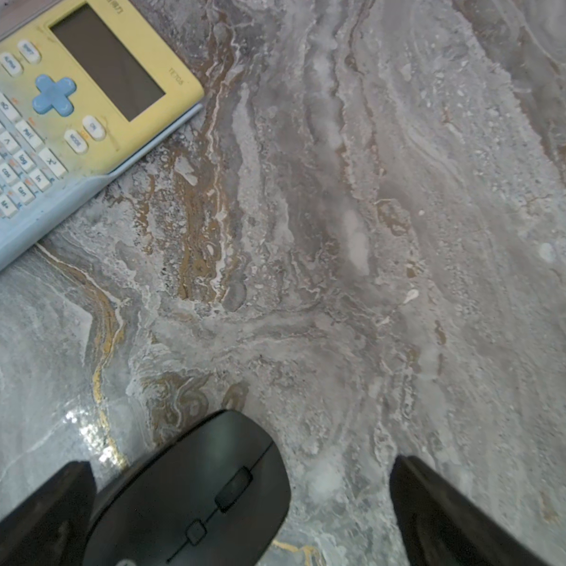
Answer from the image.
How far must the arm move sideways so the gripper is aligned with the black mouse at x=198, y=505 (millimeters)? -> 17 millimeters to the left
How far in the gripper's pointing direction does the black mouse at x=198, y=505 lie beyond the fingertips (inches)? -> around 0.5 inches
